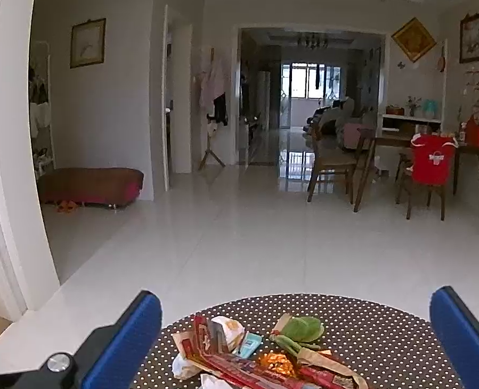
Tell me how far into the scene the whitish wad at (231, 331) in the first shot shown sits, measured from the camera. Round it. 0.4 m
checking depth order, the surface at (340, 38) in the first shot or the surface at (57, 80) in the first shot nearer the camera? the surface at (57, 80) in the first shot
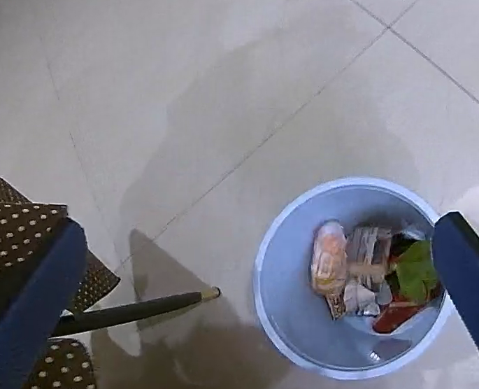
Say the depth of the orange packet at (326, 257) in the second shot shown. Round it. 0.7 m
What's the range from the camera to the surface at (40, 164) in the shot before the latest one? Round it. 3.3 m
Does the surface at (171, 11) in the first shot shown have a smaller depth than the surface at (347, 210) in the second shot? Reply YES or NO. NO
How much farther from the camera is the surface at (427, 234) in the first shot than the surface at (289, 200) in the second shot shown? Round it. 1.6 m
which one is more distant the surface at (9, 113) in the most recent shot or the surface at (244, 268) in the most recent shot the surface at (9, 113) in the most recent shot
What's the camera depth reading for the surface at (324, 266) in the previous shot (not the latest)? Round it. 2.1 m
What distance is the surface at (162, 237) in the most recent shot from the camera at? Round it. 1.0 m
